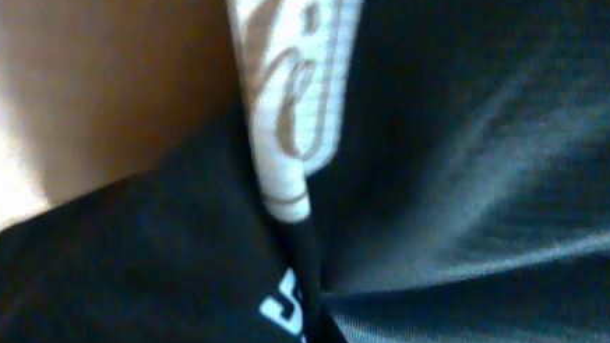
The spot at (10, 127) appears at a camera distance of 0.070 metres.
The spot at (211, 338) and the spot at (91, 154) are 0.037 metres apart.
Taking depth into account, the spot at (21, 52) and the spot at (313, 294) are 0.067 metres apart.
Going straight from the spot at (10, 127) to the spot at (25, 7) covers 0.021 metres.
